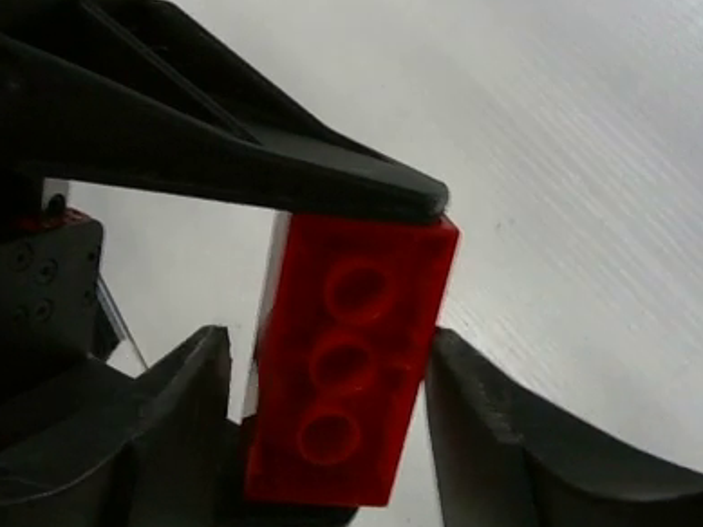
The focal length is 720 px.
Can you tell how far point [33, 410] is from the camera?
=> Looks like 15.8 cm.
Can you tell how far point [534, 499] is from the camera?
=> Looks like 6.7 cm.
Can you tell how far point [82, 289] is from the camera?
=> Looks like 16.7 cm.
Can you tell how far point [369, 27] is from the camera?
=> Looks like 39.8 cm.
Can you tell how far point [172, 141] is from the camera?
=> Looks like 10.8 cm.
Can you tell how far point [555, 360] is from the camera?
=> Looks like 32.8 cm.
